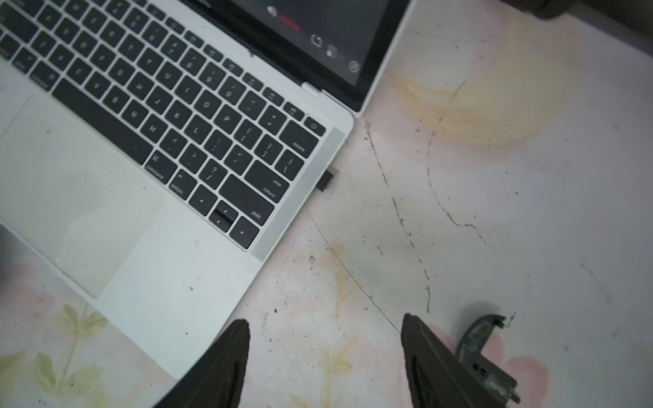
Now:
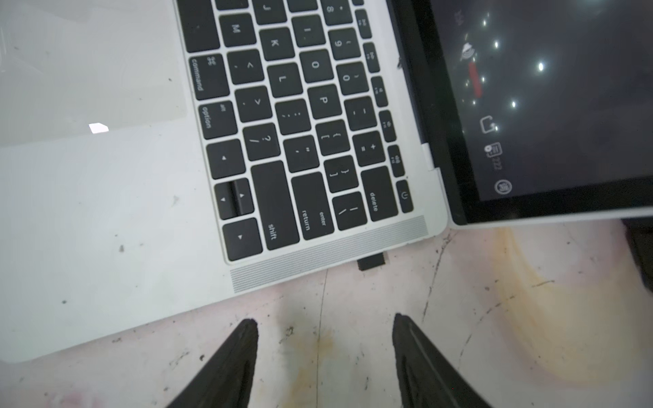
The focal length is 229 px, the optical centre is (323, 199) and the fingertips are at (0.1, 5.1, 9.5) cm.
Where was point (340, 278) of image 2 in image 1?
[318, 206]
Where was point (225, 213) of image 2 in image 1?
[225, 227]
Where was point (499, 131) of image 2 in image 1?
[323, 37]
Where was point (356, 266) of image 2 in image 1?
[320, 191]
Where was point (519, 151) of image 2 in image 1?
[342, 38]
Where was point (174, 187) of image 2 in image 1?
[189, 237]
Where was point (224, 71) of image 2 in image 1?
[165, 157]
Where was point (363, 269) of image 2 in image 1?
[323, 189]
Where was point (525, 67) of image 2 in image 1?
out of view
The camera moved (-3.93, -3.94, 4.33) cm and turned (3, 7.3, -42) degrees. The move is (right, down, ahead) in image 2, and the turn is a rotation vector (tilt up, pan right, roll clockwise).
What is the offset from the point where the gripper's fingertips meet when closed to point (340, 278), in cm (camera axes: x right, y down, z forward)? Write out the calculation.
Match in image 1: (318, 206)
Lens distortion: small
With the camera's turn undone = (318, 206) rotated by (-3, -7.3, 42) degrees = (283, 202)
Parallax in y = 202 - 278 = -76 px
Pixels from centre = 202 - 199 = 3 px
Depth = (focal length * move down - pixels from centre * move ahead) / parallax = (229 * (-3.94) - 3 * 4.33) / (-76) = (-902.26 - 12.99) / (-76) = -915.25 / (-76) = 12.0 cm
Right of the camera ≈ 0.9 cm
Down from the camera ≈ 3.9 cm
From the fingertips = (right, down, depth) - fingertips = (0.9, 3.9, 12.0) - (0.1, 5.1, 9.5) = (0.8, -1.2, 2.5) cm
If I closed now, would that point be between the fingertips? no
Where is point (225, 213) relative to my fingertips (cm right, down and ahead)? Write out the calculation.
Match in image 1: (225, 227)
Lens distortion: small
With the camera's turn undone = (225, 227) rotated by (-3, -7.3, 42) degrees = (194, 152)
Parallax in y = 152 - 213 = -61 px
Pixels from centre = 152 - 199 = -47 px
Depth = (focal length * move down - pixels from centre * move ahead) / parallax = (229 * (-3.94) - (-47) * 4.33) / (-61) = (-902.26 - (-203.51)) / (-61) = -698.75 / (-61) = 11.5 cm
Right of the camera = (x - centre x) * depth / focal length = (225 - 323) * 11.5 / 229 = -4.9 cm
Down from the camera = (y - centre y) * depth / focal length = (213 - 199) * 11.5 / 229 = 0.7 cm
From the fingertips = (right, down, depth) - fingertips = (-4.9, 0.7, 11.5) - (0.1, 5.1, 9.5) = (-5.0, -4.4, 2.0) cm
If I closed now, would that point be between the fingertips? no
